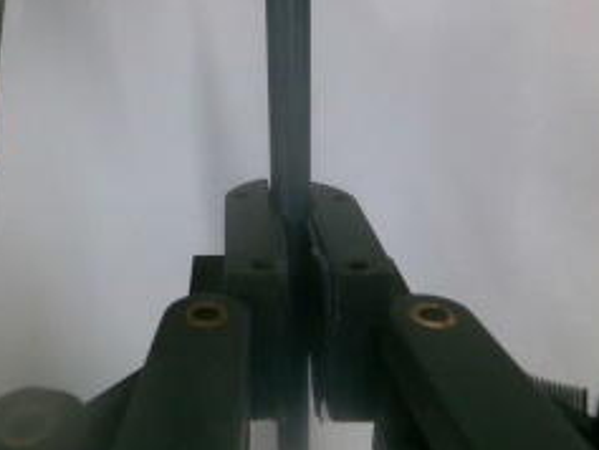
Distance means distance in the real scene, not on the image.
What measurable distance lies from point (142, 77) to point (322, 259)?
0.164 m

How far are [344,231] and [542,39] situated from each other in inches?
6.56

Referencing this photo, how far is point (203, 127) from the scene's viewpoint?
206 mm

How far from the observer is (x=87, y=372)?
0.168 m

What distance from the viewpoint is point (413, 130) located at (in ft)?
0.658

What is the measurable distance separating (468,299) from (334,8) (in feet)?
0.429

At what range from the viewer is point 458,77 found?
20.9 centimetres

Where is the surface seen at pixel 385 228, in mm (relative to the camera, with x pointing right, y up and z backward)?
(28, -1, -184)

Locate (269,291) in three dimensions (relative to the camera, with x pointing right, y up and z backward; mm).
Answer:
(-4, -9, -78)

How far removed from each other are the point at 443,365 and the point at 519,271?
0.123 meters

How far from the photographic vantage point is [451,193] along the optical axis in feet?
0.620

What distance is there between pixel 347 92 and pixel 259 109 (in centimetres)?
3.4

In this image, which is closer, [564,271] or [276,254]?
[276,254]

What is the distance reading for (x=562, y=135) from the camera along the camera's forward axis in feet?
0.643

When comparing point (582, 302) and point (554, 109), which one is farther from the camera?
point (554, 109)

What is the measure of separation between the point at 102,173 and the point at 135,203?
0.065 ft

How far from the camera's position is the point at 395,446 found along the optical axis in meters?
0.074

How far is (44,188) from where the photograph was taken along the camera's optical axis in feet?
0.647

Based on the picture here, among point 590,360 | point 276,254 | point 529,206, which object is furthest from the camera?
point 529,206

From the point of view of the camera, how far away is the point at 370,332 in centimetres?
7.9

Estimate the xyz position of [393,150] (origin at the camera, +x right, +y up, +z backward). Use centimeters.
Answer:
(3.2, 2.7, -19.7)

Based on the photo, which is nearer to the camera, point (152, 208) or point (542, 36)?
point (152, 208)

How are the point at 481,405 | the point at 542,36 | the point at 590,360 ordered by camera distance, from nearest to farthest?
the point at 481,405 → the point at 590,360 → the point at 542,36
